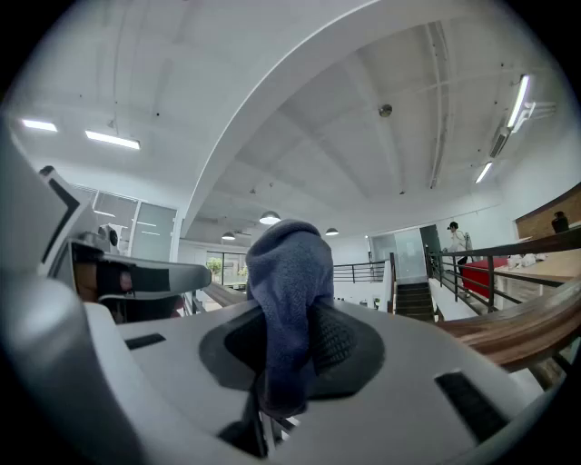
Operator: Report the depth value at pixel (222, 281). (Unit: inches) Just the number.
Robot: 262.0
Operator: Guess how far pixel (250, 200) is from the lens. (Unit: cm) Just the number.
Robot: 514.3
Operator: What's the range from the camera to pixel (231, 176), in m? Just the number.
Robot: 3.799
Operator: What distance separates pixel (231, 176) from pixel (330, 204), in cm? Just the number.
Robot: 420.2
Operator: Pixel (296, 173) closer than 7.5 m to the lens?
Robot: yes
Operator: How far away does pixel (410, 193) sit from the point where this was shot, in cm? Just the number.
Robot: 458.3
